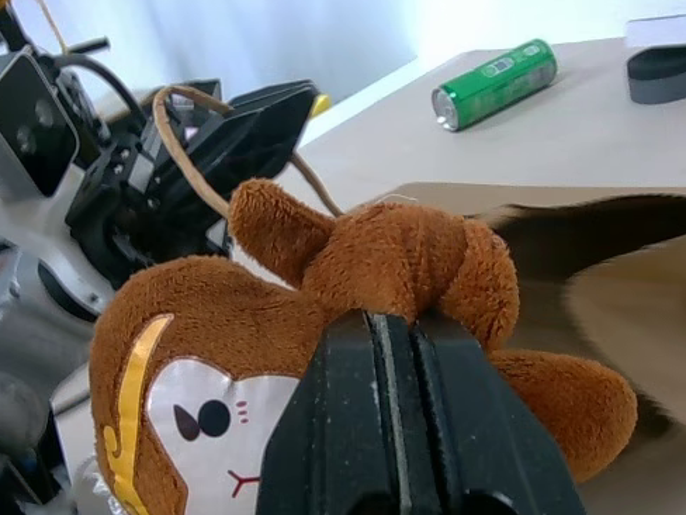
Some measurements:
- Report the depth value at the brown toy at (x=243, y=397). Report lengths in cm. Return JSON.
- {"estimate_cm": 10.8}
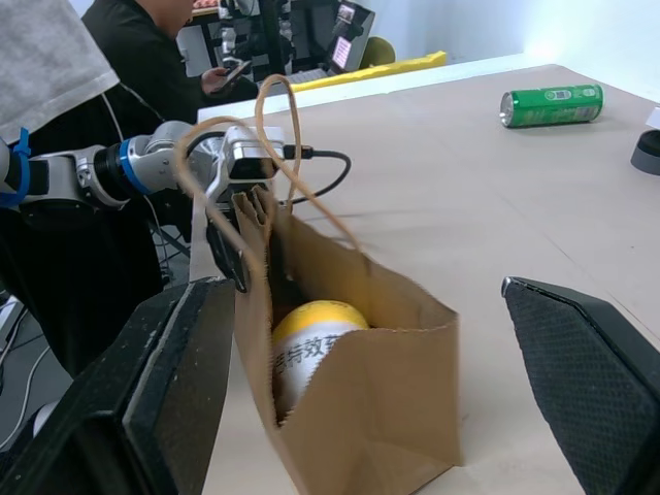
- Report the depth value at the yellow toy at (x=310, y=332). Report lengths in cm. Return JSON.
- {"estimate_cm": 25.3}
